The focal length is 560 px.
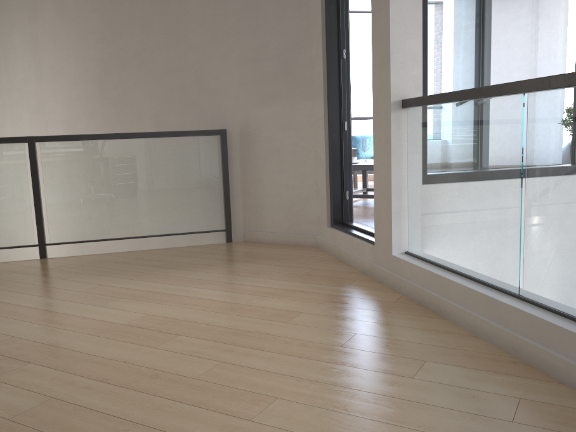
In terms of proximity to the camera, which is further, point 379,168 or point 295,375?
point 379,168

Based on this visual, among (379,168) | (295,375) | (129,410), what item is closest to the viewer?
(129,410)

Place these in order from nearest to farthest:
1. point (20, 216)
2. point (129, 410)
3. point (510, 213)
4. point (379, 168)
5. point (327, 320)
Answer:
point (129, 410) → point (510, 213) → point (327, 320) → point (379, 168) → point (20, 216)

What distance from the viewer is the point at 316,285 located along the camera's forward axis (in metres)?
3.47

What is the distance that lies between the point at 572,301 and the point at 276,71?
3.18 metres

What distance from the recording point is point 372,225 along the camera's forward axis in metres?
5.06

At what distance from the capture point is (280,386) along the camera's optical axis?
208 cm

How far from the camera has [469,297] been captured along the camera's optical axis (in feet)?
8.51

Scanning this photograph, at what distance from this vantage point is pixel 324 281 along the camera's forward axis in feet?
11.7

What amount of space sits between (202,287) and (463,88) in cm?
205

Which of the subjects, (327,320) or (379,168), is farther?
(379,168)

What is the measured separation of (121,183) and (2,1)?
10.3 ft

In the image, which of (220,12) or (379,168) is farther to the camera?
(220,12)

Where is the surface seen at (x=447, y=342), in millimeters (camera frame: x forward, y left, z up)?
(2466, -697, -552)

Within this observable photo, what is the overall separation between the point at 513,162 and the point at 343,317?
1.10 meters

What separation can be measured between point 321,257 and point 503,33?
1948mm

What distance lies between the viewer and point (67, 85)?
5900 mm

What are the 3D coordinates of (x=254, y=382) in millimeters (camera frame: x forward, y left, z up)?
(2119, 126, -631)

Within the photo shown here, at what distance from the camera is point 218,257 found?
4411 mm

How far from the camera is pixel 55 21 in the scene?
5850 millimetres

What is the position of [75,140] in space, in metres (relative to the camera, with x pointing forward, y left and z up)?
(4.56, 1.74, 0.62)

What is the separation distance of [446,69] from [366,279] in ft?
4.54

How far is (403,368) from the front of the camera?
2.20m
